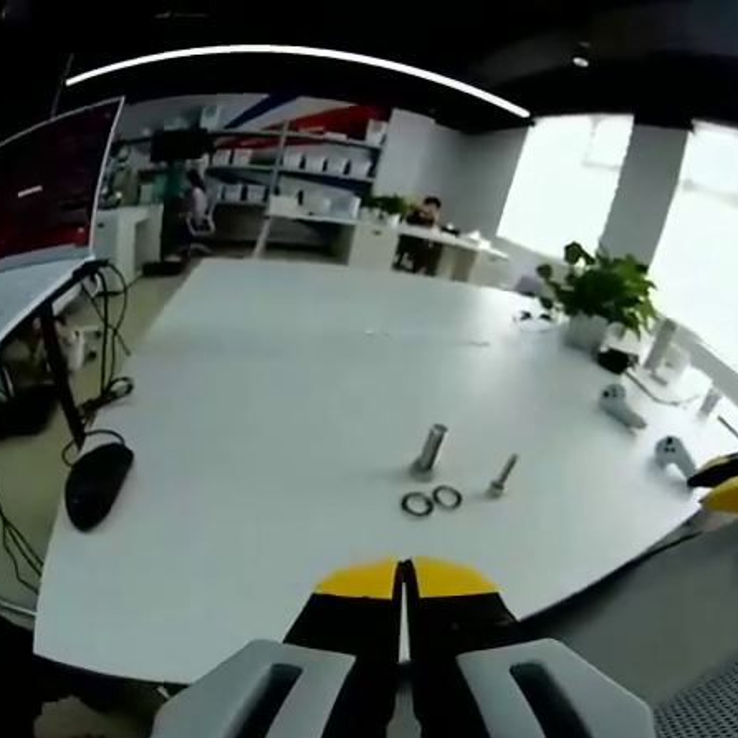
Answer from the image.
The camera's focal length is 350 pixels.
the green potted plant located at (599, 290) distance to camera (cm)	90
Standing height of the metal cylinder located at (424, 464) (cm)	6
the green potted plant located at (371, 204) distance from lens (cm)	317
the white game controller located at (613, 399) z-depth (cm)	66
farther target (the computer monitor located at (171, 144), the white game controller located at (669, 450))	computer monitor
